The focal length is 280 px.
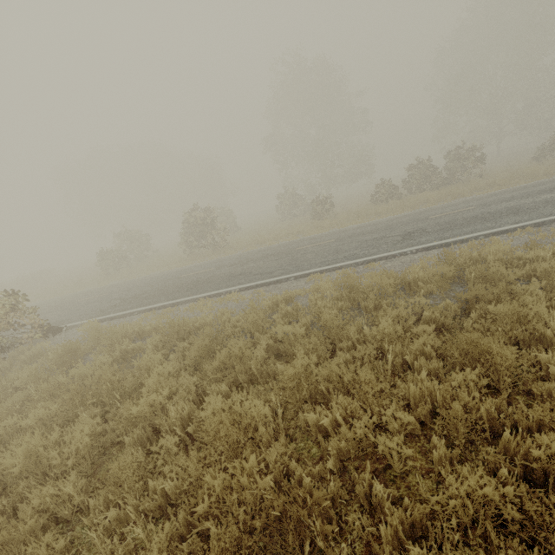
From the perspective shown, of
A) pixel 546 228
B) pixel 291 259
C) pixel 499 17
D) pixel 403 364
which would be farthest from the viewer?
pixel 499 17

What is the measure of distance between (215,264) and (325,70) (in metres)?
28.8

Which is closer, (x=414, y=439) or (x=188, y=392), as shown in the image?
(x=414, y=439)

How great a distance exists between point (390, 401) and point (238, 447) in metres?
1.92

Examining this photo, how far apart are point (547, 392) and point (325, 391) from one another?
247 centimetres

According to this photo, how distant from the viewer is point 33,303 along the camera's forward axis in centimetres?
1892

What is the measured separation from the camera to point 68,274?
3453 centimetres

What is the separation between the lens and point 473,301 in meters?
4.89

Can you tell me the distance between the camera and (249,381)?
4727 mm

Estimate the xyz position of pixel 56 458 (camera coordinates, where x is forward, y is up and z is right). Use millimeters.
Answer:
(4020, -2619, -3197)

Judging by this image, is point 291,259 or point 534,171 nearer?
point 291,259

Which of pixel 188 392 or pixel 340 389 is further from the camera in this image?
pixel 188 392

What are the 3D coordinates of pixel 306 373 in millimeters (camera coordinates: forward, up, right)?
(4141, -1430, 433)

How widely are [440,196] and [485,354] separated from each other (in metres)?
16.6

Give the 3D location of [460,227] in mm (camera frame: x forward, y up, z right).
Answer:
(9391, 1687, 6207)

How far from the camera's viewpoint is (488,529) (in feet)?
6.46

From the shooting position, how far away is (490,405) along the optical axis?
2988 mm

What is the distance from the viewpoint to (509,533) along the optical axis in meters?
2.19

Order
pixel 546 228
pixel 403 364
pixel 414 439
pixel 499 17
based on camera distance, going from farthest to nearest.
pixel 499 17
pixel 546 228
pixel 403 364
pixel 414 439
